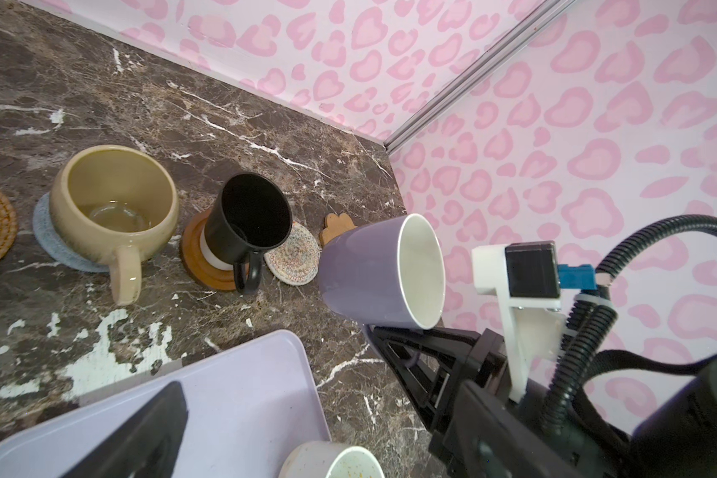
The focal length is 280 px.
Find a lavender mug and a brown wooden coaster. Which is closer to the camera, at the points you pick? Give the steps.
Lavender mug: at (380, 270), depth ≈ 21.3 cm
Brown wooden coaster: at (338, 223), depth ≈ 54.8 cm
Depths: 21.3 < 54.8
Closer to the camera: lavender mug
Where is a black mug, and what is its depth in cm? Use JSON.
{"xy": [248, 224], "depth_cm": 38.9}
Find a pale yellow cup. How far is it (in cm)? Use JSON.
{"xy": [114, 193], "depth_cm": 30.1}
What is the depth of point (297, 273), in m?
0.444
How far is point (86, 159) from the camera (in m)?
0.247
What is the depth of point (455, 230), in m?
0.719
